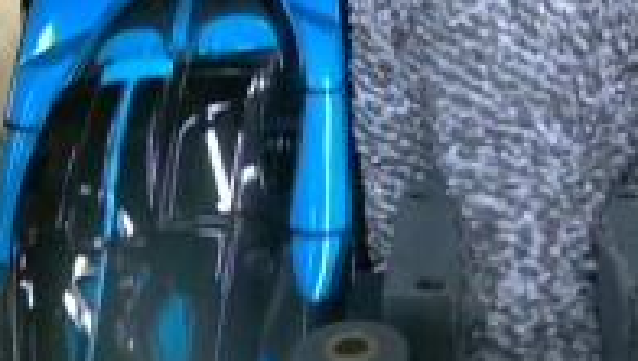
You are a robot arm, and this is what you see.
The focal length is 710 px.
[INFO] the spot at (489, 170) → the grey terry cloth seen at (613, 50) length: 20 millimeters.
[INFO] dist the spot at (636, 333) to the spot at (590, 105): 26 millimeters.
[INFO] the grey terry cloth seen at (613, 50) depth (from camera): 76 millimeters.
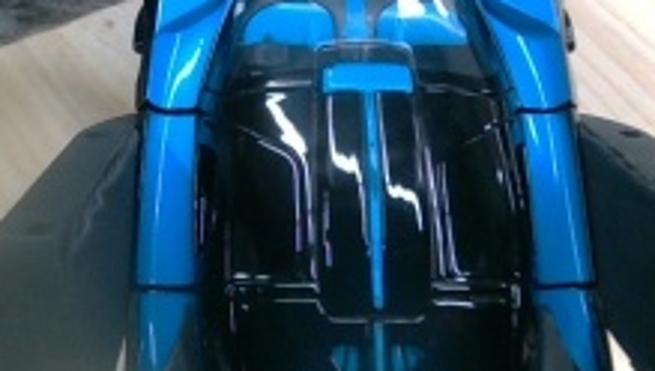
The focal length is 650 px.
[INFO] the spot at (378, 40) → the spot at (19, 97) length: 134 millimeters.
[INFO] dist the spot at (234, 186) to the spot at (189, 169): 6 millimeters.
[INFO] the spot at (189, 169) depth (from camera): 79 millimeters.
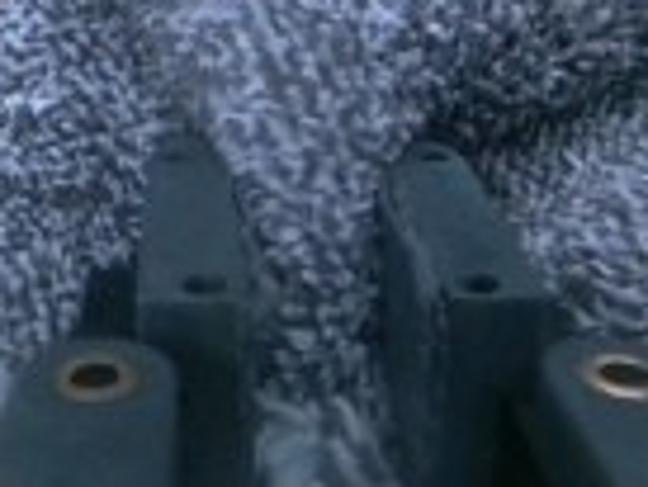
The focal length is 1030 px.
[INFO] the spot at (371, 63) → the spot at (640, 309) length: 33 millimeters.
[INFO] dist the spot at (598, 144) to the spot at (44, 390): 54 millimeters.
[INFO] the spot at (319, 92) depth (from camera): 84 millimeters.
